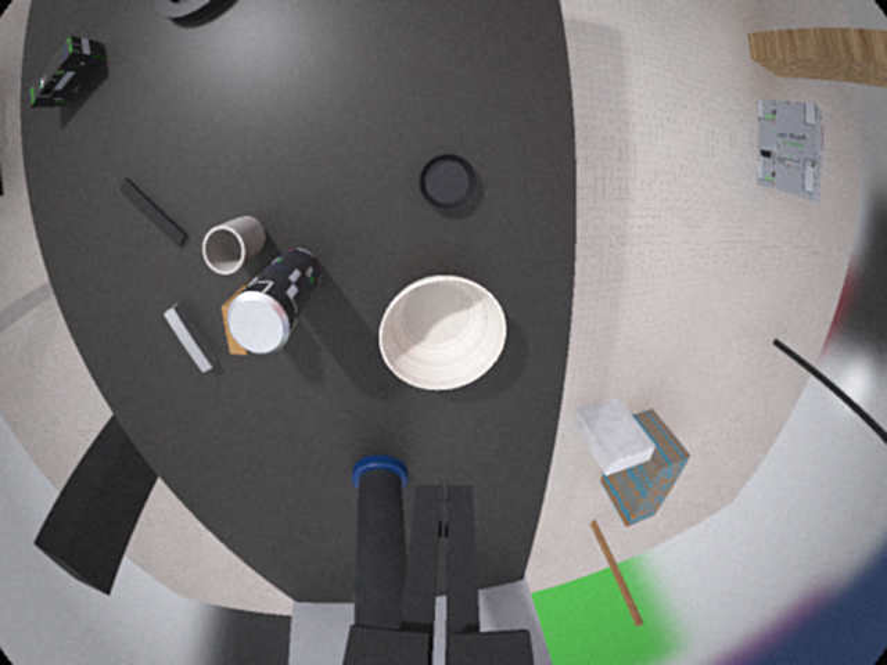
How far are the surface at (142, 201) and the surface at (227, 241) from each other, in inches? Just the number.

5

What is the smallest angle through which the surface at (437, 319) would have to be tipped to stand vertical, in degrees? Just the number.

90

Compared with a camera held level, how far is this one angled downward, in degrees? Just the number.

61

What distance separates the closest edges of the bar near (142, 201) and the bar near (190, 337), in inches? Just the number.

3

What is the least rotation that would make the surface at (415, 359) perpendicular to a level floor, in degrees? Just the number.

26

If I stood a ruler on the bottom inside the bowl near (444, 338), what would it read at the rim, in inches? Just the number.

2

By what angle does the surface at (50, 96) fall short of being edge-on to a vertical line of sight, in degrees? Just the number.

0

